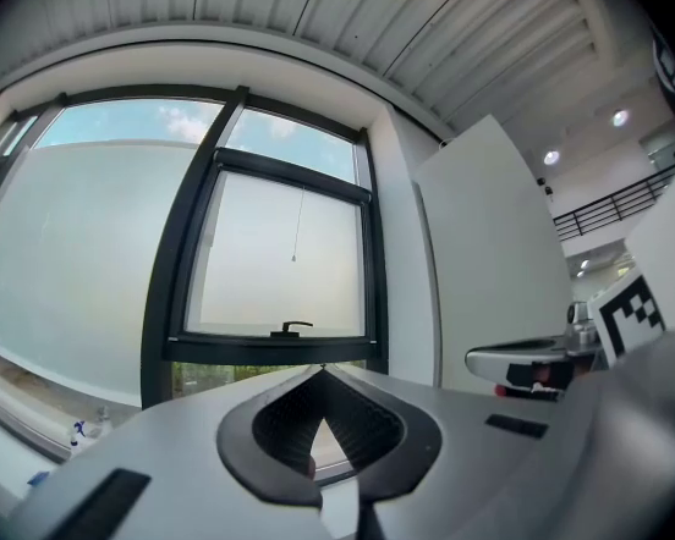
Along the optical axis, the point at (320, 202) is offset behind the point at (169, 357) by 57.1 cm.
Along the optical axis, the point at (302, 233) is offset behind the point at (305, 351) by 20.9 cm.
Along the optical axis, the point at (301, 128) is offset behind the point at (220, 309) by 50.2 cm.
The point at (404, 363) lies at roughly 72.0 cm from the camera.
The 3D distance between the point at (404, 363) and the point at (220, 309) comes to 78.5 cm.
Measured point to point, the point at (305, 351) and the point at (301, 128) are 140.4 cm apart.
The distance of the point at (169, 357) from the point at (320, 202) is about 99.3 cm.
